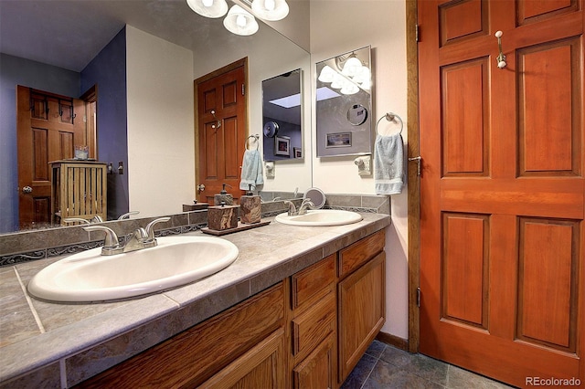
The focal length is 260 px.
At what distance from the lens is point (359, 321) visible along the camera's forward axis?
1313 mm

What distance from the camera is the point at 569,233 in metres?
1.19

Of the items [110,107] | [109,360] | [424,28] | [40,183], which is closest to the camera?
[109,360]

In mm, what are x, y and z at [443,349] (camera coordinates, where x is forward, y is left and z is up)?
(1501, -862, -883)

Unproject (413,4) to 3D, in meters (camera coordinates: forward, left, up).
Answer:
(1.52, -0.70, 1.10)

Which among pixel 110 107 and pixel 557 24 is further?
pixel 557 24

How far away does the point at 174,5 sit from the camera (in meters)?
1.16

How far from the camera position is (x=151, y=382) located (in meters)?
0.50

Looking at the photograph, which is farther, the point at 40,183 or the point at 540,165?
the point at 540,165

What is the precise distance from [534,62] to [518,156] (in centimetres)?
44

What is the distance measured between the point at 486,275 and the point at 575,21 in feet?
4.01

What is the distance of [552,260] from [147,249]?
1727 millimetres

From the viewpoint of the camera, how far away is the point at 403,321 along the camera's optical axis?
64.2 inches

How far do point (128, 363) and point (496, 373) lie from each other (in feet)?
5.69

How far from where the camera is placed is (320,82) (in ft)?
6.36

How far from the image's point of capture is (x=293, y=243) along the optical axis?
39.1 inches

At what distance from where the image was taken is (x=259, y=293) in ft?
2.40

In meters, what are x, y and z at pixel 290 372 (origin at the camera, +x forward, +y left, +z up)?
(0.86, 0.01, -0.58)

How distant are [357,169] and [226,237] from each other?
1.05m

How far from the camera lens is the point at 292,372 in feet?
2.85

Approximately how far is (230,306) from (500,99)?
154cm

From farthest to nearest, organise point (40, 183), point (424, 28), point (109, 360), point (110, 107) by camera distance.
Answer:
1. point (424, 28)
2. point (110, 107)
3. point (40, 183)
4. point (109, 360)

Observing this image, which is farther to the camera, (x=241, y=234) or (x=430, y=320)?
(x=430, y=320)
